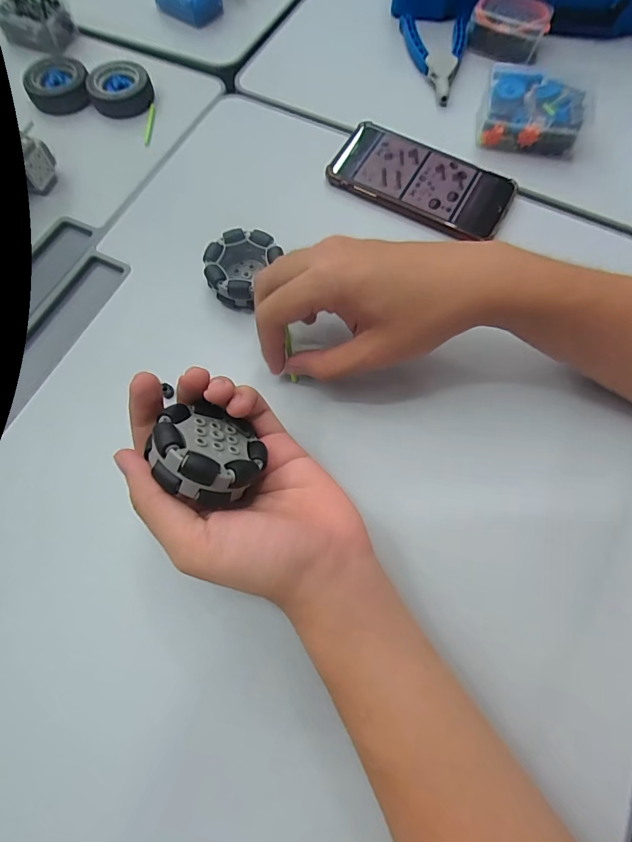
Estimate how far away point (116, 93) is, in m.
0.401
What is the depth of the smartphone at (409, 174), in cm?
37.5
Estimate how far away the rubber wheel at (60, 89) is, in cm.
41.4
